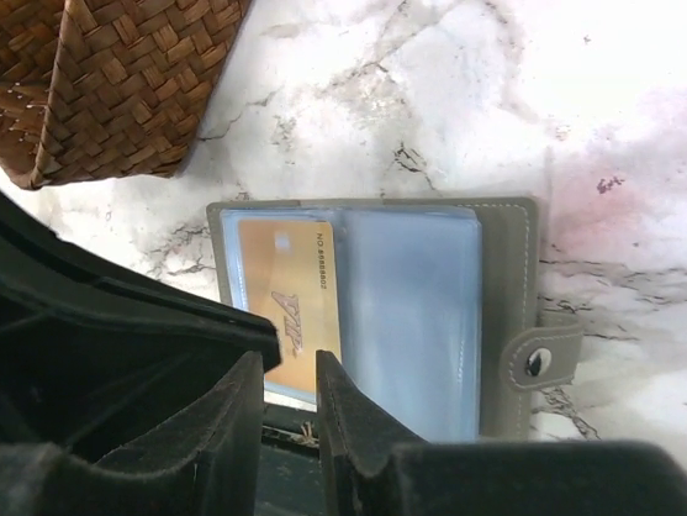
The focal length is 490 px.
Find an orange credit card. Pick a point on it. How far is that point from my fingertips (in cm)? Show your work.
Where the fingertips would meet: at (288, 363), depth: about 14.9 cm
Orange credit card: at (294, 290), depth: about 22.7 cm
Ahead = object depth - fingertip depth = 22.7 - 14.9 = 7.8 cm
Right of the fingertips: about 0.0 cm
Down from the fingertips: about -2.3 cm
Total distance = sqrt(ahead^2 + right^2 + down^2) = sqrt(7.8^2 + 0.0^2 + (-2.3)^2) = 8.1 cm
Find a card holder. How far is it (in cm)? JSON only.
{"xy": [503, 296], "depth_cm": 18.3}
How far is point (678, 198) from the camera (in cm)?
14.4
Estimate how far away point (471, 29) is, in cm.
16.2
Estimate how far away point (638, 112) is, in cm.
14.3
